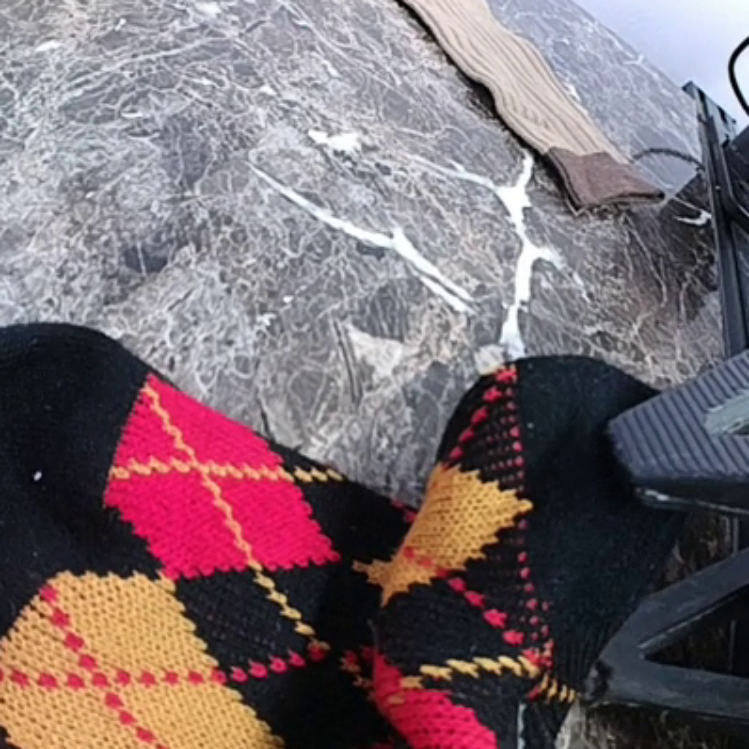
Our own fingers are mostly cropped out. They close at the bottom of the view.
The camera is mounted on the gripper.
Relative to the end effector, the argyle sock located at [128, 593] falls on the left.
